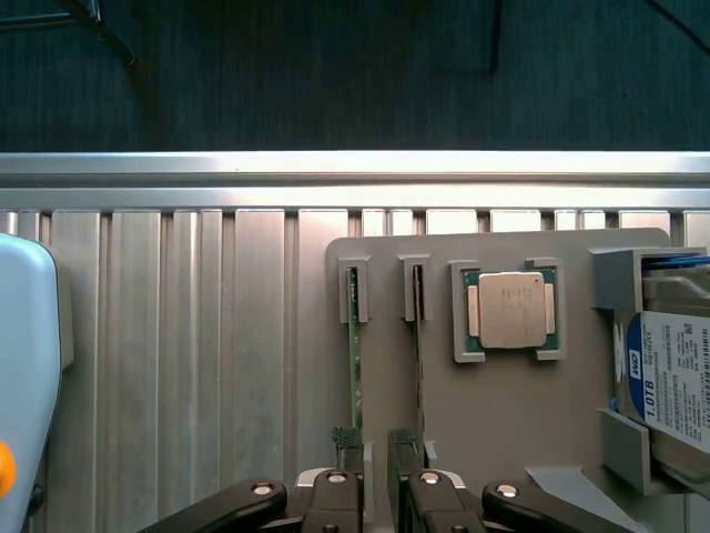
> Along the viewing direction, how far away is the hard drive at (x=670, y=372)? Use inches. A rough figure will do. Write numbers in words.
eight inches
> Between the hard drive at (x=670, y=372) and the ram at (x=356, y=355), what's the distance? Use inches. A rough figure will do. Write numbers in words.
six inches
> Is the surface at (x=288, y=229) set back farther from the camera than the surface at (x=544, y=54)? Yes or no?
no
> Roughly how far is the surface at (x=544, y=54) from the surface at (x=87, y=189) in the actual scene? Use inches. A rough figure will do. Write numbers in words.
forty-eight inches
